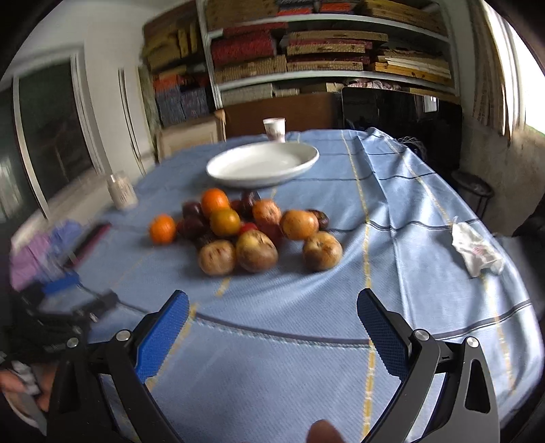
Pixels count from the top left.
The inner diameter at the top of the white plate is 9.7 inches.
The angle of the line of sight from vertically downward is 56 degrees.
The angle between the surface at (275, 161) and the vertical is 87 degrees.
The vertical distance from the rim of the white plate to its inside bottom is 1.3 inches.
